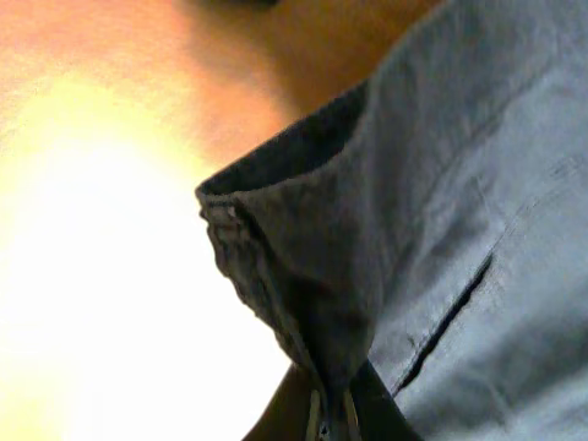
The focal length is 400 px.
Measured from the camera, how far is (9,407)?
0.173m

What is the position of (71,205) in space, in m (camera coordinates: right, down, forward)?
(-0.078, -0.005, 0.148)

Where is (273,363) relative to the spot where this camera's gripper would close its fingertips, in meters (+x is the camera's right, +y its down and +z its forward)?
(-0.018, 0.034, 0.096)

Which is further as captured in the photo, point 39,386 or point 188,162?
point 39,386

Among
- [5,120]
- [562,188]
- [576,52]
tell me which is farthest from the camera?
[562,188]

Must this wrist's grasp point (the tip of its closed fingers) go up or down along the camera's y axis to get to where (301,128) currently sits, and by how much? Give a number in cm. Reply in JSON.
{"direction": "up", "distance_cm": 6.8}

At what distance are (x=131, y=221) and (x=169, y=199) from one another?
16mm

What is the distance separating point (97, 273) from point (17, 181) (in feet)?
0.136

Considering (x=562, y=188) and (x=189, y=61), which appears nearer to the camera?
(x=189, y=61)

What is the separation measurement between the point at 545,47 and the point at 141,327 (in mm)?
209

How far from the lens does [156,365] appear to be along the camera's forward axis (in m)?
0.179

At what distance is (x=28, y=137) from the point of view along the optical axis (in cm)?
13.8

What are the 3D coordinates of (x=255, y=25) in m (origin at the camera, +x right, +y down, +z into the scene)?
(-0.013, -0.067, 0.137)

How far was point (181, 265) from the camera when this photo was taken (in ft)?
0.538

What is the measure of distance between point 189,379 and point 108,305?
5.0 cm

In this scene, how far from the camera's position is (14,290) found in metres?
0.155

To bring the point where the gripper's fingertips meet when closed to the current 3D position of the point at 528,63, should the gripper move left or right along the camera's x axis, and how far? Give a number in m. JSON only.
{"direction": "right", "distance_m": 0.093}

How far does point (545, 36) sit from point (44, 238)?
21.4 cm

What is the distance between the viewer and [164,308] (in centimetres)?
17.0

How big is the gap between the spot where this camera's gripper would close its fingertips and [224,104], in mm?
96

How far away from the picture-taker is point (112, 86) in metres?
0.137

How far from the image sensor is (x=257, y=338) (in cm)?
18.4

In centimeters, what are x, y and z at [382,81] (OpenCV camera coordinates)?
(3.4, -5.2, 14.7)

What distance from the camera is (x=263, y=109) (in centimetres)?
14.8

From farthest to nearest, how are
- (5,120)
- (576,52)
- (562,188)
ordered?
(562,188) → (576,52) → (5,120)

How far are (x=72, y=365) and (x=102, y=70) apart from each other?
0.386ft

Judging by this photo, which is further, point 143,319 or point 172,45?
point 143,319
